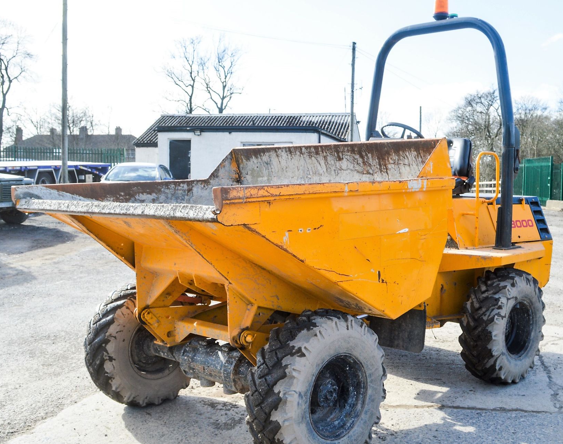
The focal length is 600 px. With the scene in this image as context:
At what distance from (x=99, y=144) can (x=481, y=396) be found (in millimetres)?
58538

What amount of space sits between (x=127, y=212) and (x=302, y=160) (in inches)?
69.8

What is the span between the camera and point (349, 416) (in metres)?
3.22

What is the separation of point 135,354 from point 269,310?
112 cm

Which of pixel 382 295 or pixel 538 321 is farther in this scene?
pixel 538 321

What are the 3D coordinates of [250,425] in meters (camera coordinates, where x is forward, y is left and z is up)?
(2.94, 0.15, -1.00)

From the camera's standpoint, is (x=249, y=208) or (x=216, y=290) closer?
(x=249, y=208)

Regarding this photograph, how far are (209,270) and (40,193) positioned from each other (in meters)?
1.17

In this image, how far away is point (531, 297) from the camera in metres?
4.57

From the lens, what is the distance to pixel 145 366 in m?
3.99

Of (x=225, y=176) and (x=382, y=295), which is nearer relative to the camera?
(x=382, y=295)

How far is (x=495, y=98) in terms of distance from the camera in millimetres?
29106

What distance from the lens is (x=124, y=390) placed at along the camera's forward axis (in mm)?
3865

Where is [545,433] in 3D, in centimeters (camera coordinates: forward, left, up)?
(360, -161, -129)

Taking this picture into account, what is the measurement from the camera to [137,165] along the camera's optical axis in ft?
53.2

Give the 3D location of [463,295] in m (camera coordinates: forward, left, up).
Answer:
(4.67, -1.43, -0.57)

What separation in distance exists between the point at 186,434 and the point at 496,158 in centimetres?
303

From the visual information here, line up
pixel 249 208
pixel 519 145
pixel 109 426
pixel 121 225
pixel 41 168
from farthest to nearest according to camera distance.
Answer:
pixel 41 168, pixel 519 145, pixel 109 426, pixel 121 225, pixel 249 208

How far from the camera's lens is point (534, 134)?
117 feet

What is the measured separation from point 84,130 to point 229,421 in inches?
2051

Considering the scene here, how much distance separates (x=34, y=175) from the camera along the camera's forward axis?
2295 centimetres

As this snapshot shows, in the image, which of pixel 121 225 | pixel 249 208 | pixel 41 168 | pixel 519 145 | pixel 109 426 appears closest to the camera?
pixel 249 208

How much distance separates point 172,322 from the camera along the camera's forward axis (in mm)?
3712
